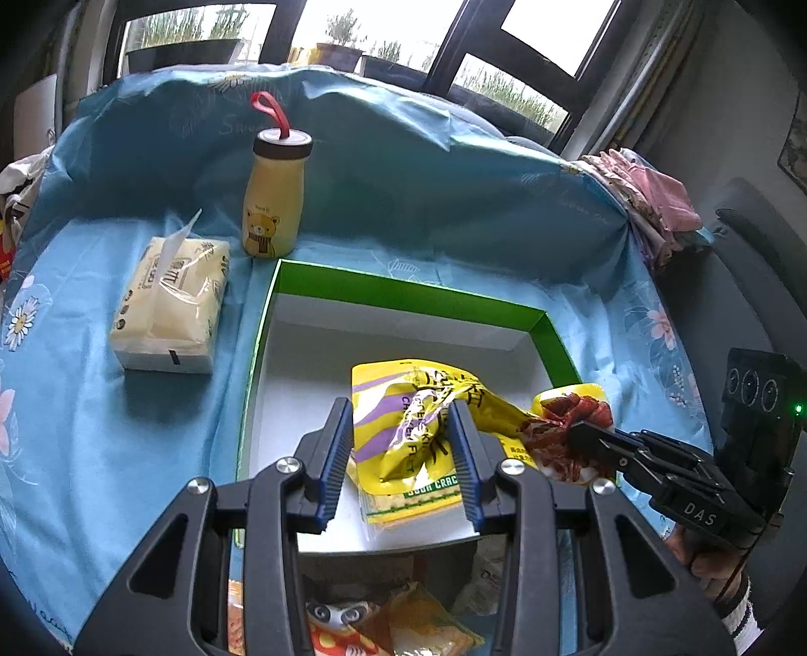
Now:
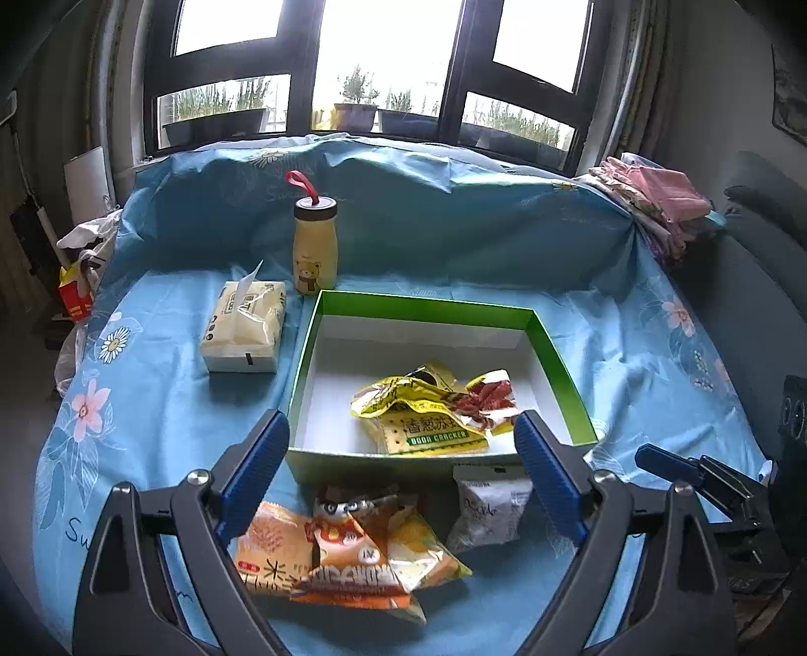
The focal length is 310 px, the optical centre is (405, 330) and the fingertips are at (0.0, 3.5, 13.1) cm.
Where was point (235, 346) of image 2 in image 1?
[154, 340]
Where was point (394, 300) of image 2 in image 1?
[374, 281]
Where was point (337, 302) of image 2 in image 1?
[300, 277]
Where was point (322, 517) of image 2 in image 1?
[311, 622]
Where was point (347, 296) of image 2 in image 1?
[315, 271]
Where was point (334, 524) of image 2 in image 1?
[327, 631]
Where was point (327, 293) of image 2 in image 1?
[288, 264]
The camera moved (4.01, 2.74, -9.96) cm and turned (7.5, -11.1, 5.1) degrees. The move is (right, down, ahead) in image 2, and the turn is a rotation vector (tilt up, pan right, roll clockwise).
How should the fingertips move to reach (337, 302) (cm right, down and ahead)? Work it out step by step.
In image 1: (300, 277)
Lens distortion: too large to triangulate
Depth by eye: about 35.3 cm
Right of the camera: about -7.9 cm
Down from the camera: about -3.3 cm
Offset = (right, down, depth) - fingertips = (-7.9, -3.3, 35.3) - (0.0, 3.5, 13.1) = (-7.9, -6.8, 22.2) cm
Would the fingertips close on that exact spot? no
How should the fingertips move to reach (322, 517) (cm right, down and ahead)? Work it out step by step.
In image 1: (311, 622)
Lens distortion: too large to triangulate
Depth by eye: about 18.7 cm
Right of the camera: about -5.9 cm
Down from the camera: about 13.4 cm
Offset = (right, down, depth) - fingertips = (-5.9, 13.4, 18.7) - (0.0, 3.5, 13.1) = (-5.9, 9.9, 5.6) cm
Would the fingertips close on that exact spot? no
